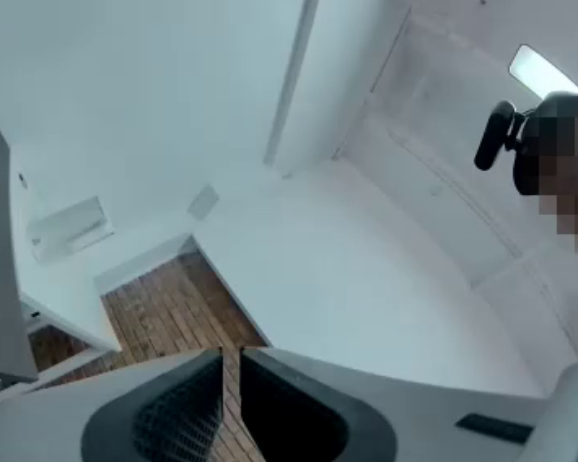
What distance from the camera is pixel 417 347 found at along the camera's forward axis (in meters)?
1.35

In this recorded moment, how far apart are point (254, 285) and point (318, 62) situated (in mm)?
1221

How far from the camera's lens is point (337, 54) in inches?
47.92

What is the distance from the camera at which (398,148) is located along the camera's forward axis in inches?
73.05

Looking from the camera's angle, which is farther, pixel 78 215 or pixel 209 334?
pixel 209 334

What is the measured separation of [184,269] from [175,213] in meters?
0.34

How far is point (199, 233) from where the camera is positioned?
1.36 m

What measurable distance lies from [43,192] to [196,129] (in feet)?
2.29

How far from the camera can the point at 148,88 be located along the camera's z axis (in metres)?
0.69

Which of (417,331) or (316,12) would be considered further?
(417,331)

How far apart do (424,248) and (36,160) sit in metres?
2.30

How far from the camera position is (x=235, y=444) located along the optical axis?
91.6cm

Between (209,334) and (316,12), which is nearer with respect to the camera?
(316,12)

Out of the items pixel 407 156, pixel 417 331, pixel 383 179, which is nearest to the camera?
pixel 417 331

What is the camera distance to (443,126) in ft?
5.34

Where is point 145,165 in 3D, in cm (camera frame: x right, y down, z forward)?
(-61.1, -29.5, 92.5)

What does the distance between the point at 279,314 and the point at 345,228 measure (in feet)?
2.58

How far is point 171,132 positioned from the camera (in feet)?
2.98

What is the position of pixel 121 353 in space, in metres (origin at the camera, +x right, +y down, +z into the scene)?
(-0.805, 0.633, 0.961)

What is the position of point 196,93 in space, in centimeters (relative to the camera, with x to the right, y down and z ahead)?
(-34.9, -56.2, 86.1)

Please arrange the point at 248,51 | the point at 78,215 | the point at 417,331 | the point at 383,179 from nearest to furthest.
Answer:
the point at 78,215, the point at 248,51, the point at 417,331, the point at 383,179

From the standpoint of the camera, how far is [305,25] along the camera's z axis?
951mm

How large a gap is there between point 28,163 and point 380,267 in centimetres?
186.2
